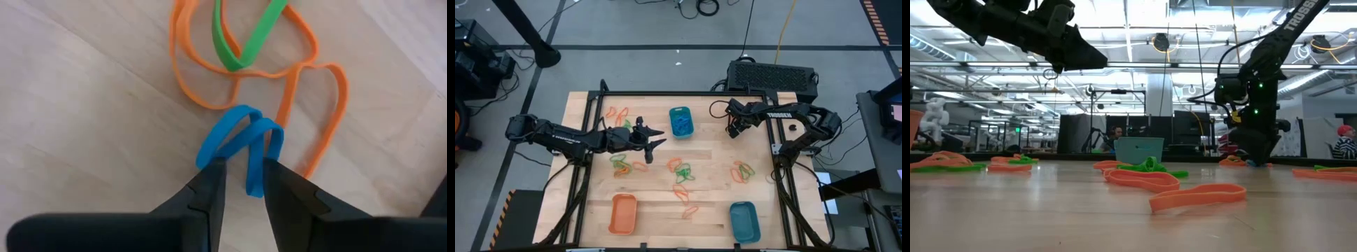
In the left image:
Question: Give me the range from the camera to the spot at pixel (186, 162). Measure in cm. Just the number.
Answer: 10.1

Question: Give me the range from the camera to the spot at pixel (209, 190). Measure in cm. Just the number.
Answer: 7.1

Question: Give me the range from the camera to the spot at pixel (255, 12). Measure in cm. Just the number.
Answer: 9.9

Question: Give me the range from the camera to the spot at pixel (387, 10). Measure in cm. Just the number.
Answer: 11.5

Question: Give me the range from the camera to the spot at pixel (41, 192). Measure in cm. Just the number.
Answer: 8.9

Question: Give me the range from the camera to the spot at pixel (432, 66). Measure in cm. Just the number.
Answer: 12.6

